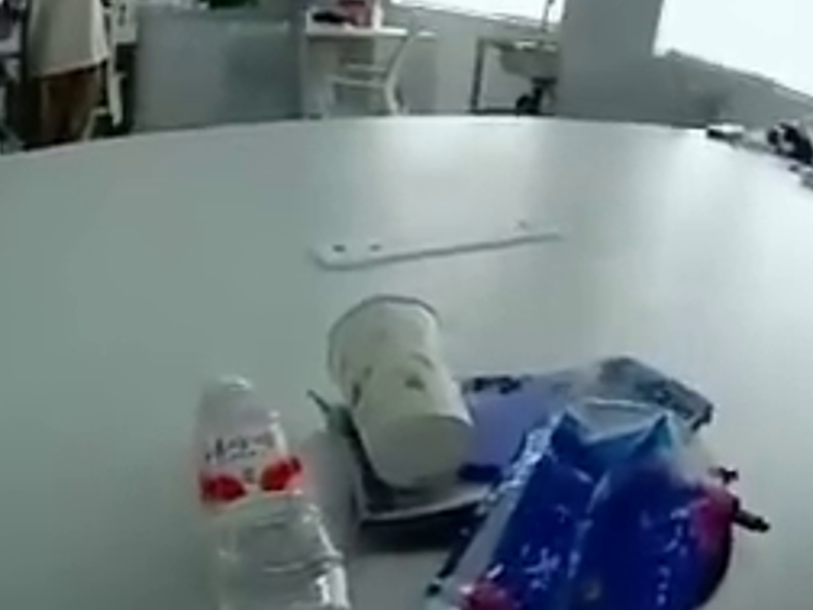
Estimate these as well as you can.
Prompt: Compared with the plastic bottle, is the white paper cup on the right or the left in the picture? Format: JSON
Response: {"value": "right"}

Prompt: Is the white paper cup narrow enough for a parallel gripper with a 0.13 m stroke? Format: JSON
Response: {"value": true}

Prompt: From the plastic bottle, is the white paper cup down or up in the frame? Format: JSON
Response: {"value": "up"}

